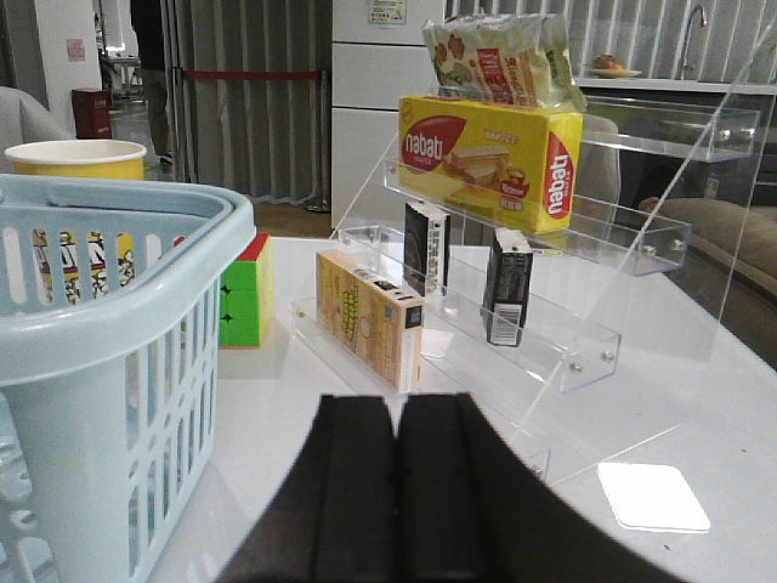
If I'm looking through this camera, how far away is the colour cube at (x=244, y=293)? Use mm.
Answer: The colour cube at (x=244, y=293) sits about 556 millimeters away.
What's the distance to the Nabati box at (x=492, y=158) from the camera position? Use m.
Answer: About 0.484 meters.
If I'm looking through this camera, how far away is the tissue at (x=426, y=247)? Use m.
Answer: 0.500 meters from the camera.
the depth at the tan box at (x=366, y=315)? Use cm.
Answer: It's 52.2 centimeters away.
